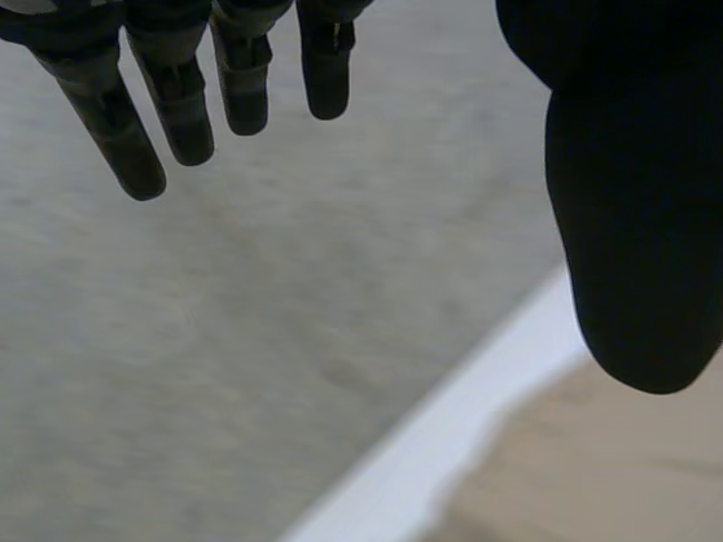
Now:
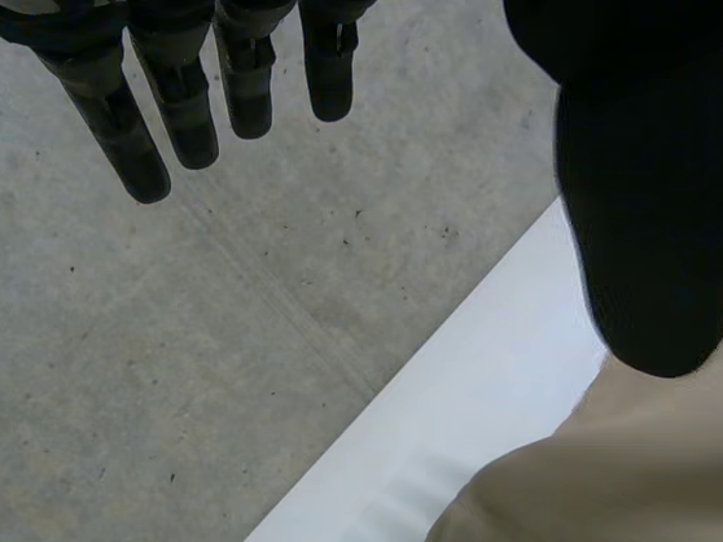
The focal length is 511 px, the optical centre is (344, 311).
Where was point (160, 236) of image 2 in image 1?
[199, 305]
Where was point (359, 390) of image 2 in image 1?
[366, 446]
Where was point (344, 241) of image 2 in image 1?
[358, 312]
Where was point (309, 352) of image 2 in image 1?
[323, 410]
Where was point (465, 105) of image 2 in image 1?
[472, 191]
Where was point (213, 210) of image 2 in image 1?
[245, 283]
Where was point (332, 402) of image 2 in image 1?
[341, 456]
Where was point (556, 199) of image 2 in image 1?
[551, 276]
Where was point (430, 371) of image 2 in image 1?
[430, 435]
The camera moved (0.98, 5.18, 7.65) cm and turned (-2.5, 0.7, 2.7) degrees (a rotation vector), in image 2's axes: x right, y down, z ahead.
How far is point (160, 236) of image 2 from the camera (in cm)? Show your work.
In image 1: (199, 305)
Lens distortion: small
Corrected for the turn = (199, 305) rotated by (2.5, -0.7, -2.7) degrees = (191, 290)
Shift in y = 290 − 236 = 54 px
Pixels from centre = 290 − 311 = -21 px
Depth = (focal length × move down − pixels from centre × move ahead) ÷ shift = (511 × 5.18 − (-21) × 7.65) ÷ 54 = (2646.98 − (-160.65)) ÷ 54 = 2807.63 ÷ 54 = 52.0 cm
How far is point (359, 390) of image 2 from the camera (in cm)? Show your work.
In image 1: (366, 446)
Lens distortion: small
Corrected for the turn = (366, 446) rotated by (2.5, -0.7, -2.7) degrees = (365, 421)
Shift in y = 421 − 390 = 31 px
Pixels from centre = 421 − 311 = 110 px
Depth = (focal length × move down − pixels from centre × move ahead) ÷ shift = (511 × 5.18 − 110 × 7.65) ÷ 31 = (2646.98 − 841.5) ÷ 31 = 1805.48 ÷ 31 = 58.2 cm
